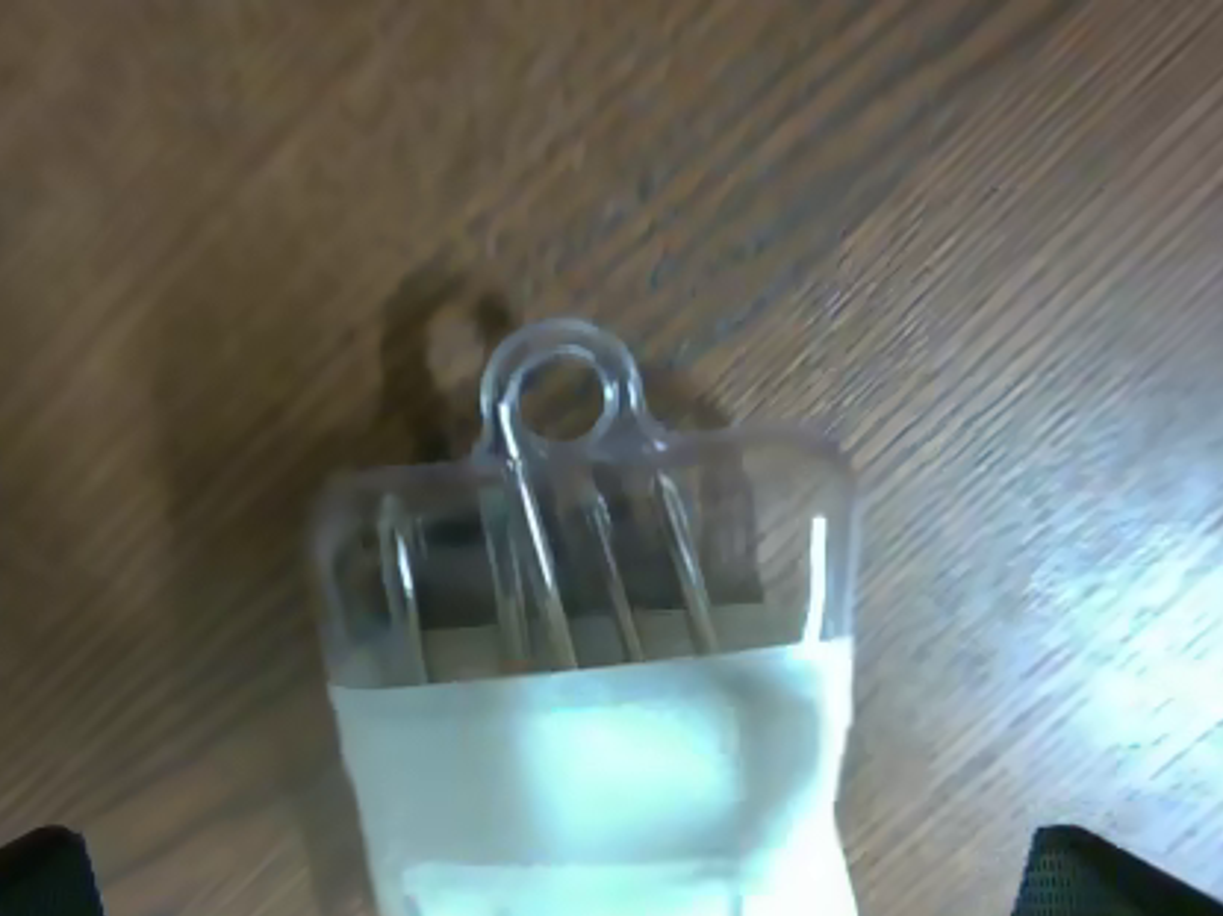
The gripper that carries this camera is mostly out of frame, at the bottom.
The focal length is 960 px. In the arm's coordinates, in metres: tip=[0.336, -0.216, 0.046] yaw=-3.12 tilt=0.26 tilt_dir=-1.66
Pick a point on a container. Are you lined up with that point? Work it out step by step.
Container: at (587, 587)
Spot straight below the gripper: (536, 781)
Error right in the picture ≈ 0.007 m
Error up in the picture ≈ 0.018 m
Picture right, in the arm's axes = (cos(yaw), sin(yaw)) = (cos(-3.12), sin(-3.12)) = (-1.000, -0.022)
Picture up, in the arm's axes = (-sin(yaw), cos(yaw)) = (0.022, -1.000)
Move = error right · picture right + error up · picture up = 0.007 · (-1.000, -0.022) + 0.018 · (0.022, -1.000) = (-0.007, -0.018) m
New position = tip + move = (0.336, -0.216) + (-0.007, -0.018) = (0.329, -0.234) m
Length of the move = √((-0.007)² + (-0.018)²) = 0.019 m
Lined up (within 0.02 m)? 0.019 < 0.02, so yes
